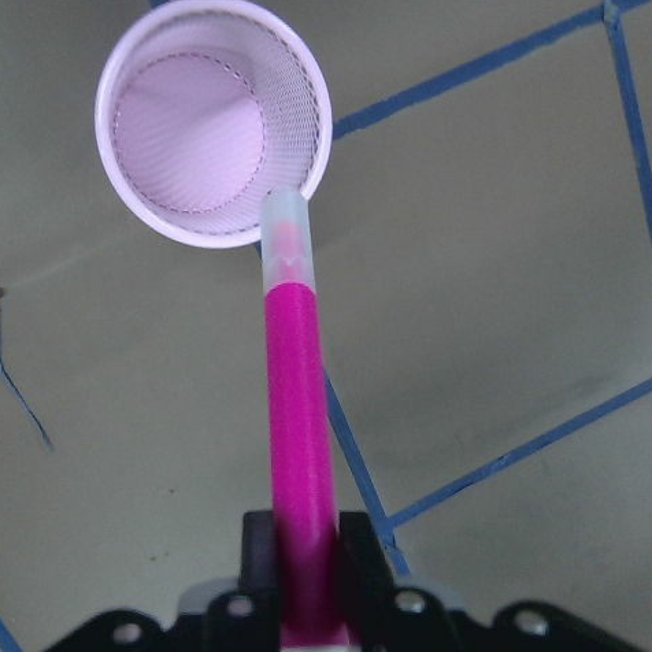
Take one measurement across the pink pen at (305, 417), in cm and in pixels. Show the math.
True size ~ 1.5 cm
Opposite edges: (270, 419), (326, 416)
Size in pixels = sqrt((326 - 270)**2 + (419 - 416)**2) = 56 px
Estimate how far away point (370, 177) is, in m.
0.361
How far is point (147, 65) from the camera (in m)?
0.312
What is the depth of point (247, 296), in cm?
36.3
